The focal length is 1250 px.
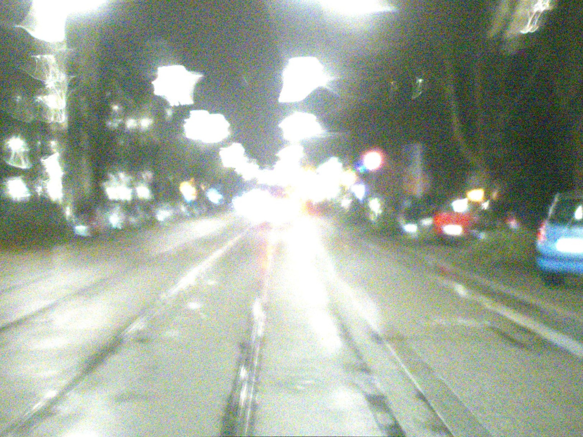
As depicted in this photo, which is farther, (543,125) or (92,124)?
(92,124)

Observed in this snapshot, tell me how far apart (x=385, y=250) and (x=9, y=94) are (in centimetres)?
1758

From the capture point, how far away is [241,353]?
40.0 feet

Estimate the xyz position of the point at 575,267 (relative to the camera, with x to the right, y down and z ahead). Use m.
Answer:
(4.59, 0.79, 20.17)

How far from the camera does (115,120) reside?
204 ft

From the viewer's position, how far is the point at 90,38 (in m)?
52.7

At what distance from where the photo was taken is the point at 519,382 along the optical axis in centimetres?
1030

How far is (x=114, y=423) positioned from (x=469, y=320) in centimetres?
777

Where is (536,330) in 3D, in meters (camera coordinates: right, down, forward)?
(2.90, 1.31, 14.75)

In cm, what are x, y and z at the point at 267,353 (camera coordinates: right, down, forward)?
(-23, 130, 1205)

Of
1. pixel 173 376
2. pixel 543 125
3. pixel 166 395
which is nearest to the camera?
pixel 166 395

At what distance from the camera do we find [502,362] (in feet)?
38.6

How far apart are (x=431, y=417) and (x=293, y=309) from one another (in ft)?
25.9

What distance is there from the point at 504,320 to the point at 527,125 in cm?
3373

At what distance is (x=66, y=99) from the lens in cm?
5327

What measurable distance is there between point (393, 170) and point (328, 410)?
4626cm

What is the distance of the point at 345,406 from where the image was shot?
918 centimetres

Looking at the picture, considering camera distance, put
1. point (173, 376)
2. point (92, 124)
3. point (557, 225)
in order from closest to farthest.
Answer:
point (173, 376), point (557, 225), point (92, 124)

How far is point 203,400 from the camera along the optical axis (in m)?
9.54

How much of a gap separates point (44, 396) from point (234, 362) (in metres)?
2.07

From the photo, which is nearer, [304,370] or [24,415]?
[24,415]

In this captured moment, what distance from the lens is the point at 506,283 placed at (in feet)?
70.1
